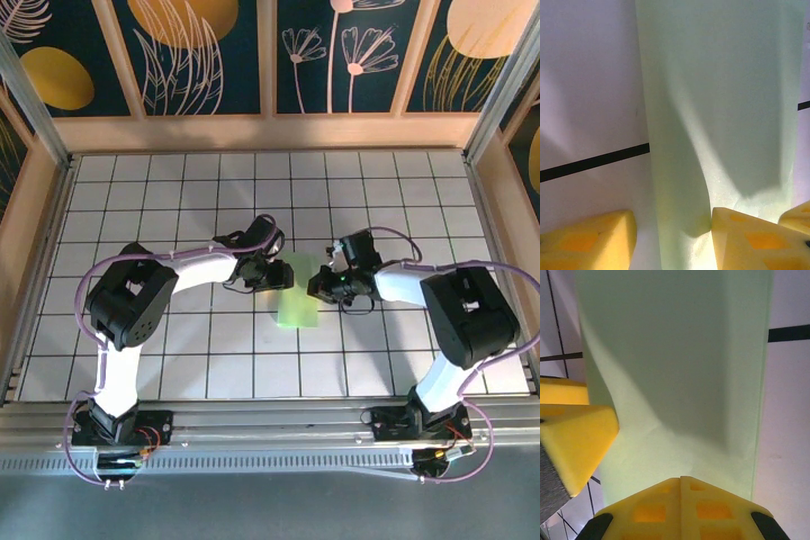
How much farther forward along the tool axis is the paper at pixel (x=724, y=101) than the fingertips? about 27 millimeters
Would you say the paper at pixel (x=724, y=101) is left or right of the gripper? right
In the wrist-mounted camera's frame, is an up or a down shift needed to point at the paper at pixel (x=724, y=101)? up
